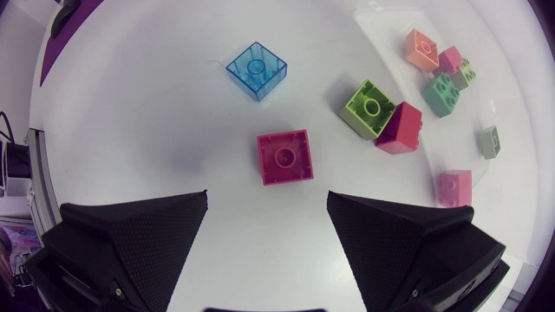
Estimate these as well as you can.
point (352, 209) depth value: 7.7cm.
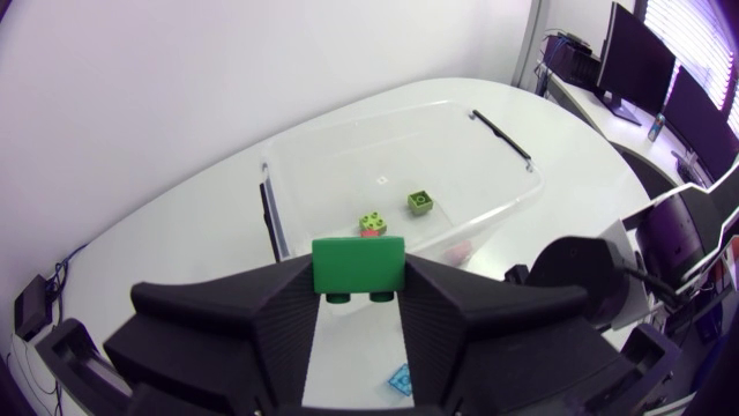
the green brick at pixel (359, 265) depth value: 9.1cm.
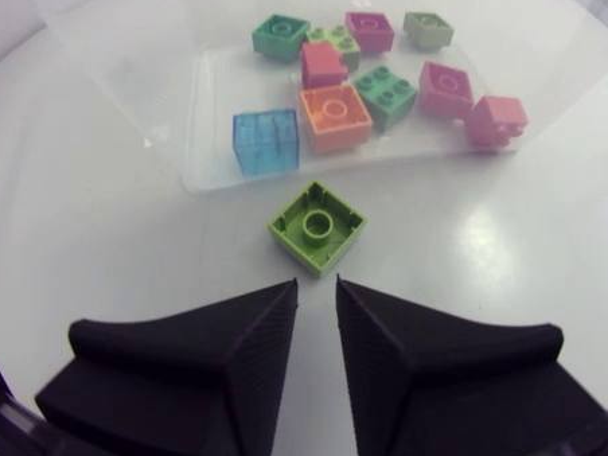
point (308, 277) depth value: 14.6cm.
